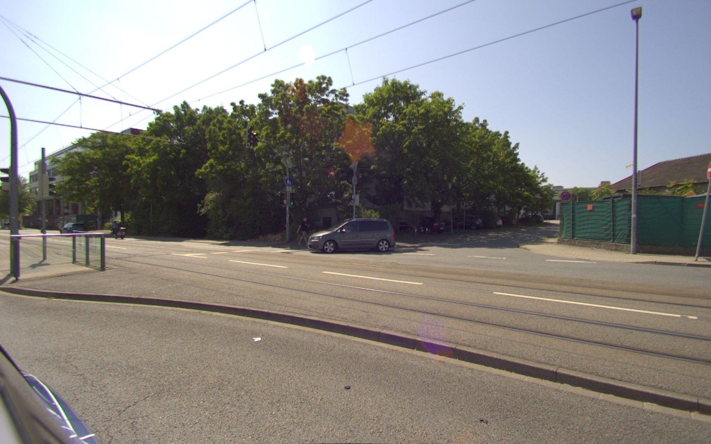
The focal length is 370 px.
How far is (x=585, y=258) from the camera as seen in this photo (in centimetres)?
1430

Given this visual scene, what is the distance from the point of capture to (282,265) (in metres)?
11.6

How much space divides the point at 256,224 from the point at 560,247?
753 inches

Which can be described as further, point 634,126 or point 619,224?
point 619,224

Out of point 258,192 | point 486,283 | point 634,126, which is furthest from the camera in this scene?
point 258,192

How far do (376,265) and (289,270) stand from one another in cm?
280

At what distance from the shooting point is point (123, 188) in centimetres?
4044

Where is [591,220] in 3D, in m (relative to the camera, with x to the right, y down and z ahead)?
(11.29, -0.02, 17.28)

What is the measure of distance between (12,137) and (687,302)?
55.3ft

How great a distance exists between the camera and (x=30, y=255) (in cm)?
1619

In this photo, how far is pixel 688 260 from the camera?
12529 millimetres

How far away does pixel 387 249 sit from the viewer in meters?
18.2

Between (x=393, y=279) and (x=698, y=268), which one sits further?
(x=698, y=268)

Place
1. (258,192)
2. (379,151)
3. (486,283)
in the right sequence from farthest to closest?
(379,151)
(258,192)
(486,283)

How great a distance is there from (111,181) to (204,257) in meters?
39.1

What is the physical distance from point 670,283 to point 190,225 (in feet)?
118

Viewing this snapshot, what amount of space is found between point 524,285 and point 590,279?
1961 millimetres

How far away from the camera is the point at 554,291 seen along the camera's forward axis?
7.13 metres

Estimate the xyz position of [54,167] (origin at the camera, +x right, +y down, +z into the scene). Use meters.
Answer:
(-32.47, -5.72, 40.69)

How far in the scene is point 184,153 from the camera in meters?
34.4

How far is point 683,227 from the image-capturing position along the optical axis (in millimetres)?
14054

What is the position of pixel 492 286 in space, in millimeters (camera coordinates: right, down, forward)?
(3039, 1354, 7878)

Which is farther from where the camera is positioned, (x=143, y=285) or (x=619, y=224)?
(x=619, y=224)
